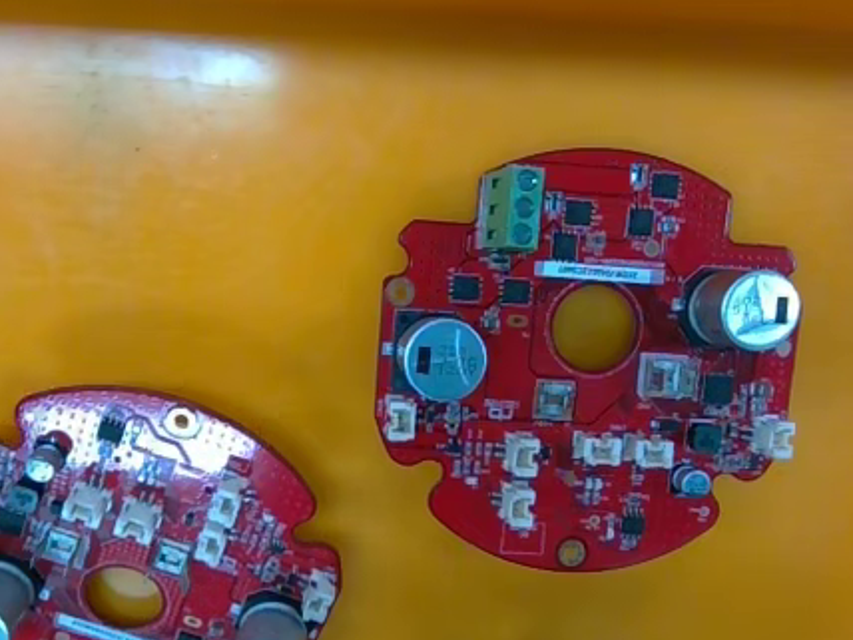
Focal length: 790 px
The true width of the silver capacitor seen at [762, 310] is 0.015m.
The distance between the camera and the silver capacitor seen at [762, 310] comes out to 0.152m.
